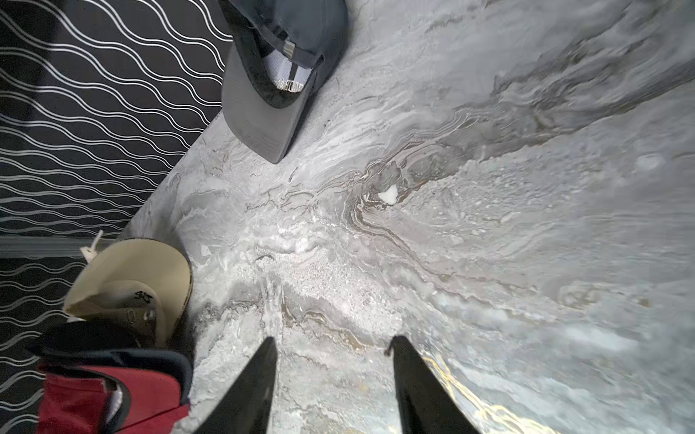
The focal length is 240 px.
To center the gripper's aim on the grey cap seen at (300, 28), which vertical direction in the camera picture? up
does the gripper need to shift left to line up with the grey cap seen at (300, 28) Yes
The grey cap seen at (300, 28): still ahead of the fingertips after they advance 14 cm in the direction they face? Yes
